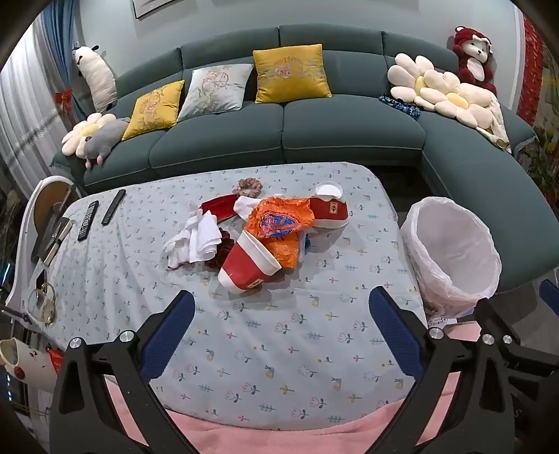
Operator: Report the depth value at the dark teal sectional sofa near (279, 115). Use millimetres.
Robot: 961 mm
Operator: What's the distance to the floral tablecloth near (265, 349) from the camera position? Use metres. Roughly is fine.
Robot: 0.28 m
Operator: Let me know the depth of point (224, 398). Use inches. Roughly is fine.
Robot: 9 in
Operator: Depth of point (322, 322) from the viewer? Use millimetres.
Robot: 301 mm
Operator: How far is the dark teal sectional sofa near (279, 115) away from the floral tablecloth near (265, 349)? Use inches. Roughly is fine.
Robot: 39 in
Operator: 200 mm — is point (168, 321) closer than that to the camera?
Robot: yep
